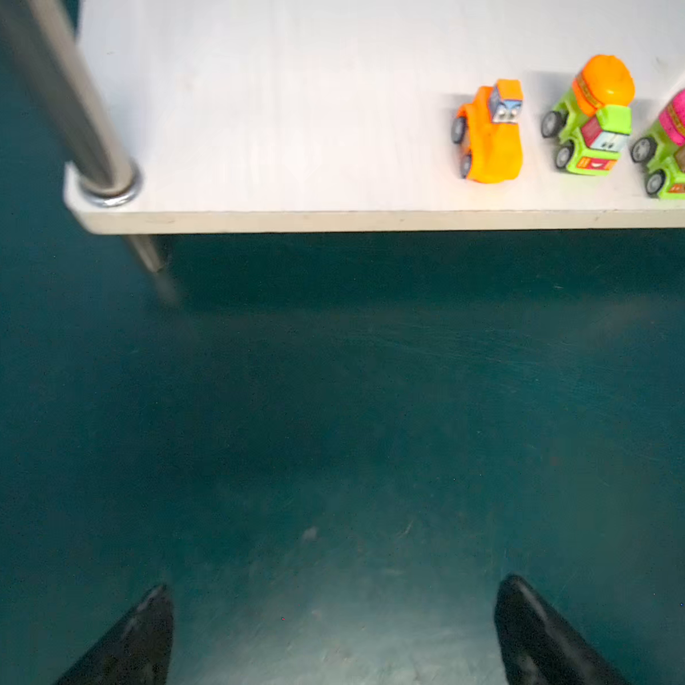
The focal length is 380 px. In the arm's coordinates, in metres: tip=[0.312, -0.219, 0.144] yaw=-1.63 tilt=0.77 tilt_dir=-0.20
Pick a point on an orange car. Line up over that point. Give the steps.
Orange car: at (486, 122)
Spot straight below the gripper: (295, 543)
Offset right in the picture ≈ 0.092 m
Offset up in the picture ≈ 0.202 m
Picture right, in the arm's axes = (cos(yaw), sin(yaw)) = (cos(-1.63), sin(-1.63)) = (-0.059, -0.998)
Picture up, in the arm's axes = (-sin(yaw), cos(yaw)) = (0.998, -0.059)
Move = offset right × picture right + offset up × picture up = 0.092 × (-0.059, -0.998) + 0.202 × (0.998, -0.059) = (0.196, -0.104) m
New position = tip + move = (0.312, -0.219) + (0.196, -0.104) = (0.508, -0.323) m
Length of the move = √(0.196² + (-0.104)²) = 0.222 m
Lined up to begin with (within 0.02 m)? 0.222 ≥ 0.02, so no
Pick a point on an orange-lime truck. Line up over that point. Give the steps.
Orange-lime truck: at (588, 120)
Spot straight below the gripper: (295, 543)
Offset right in the picture ≈ 0.152 m
Offset up in the picture ≈ 0.208 m
Picture right, in the arm's axes = (cos(yaw), sin(yaw)) = (cos(-1.63), sin(-1.63)) = (-0.059, -0.998)
Picture up, in the arm's axes = (-sin(yaw), cos(yaw)) = (0.998, -0.059)
Move = offset right × picture right + offset up × picture up = 0.152 × (-0.059, -0.998) + 0.208 × (0.998, -0.059) = (0.199, -0.164) m
New position = tip + move = (0.312, -0.219) + (0.199, -0.164) = (0.511, -0.383) m
Length of the move = √(0.199² + (-0.164)²) = 0.258 m
Lined up to begin with (within 0.02 m)? 0.258 ≥ 0.02, so no
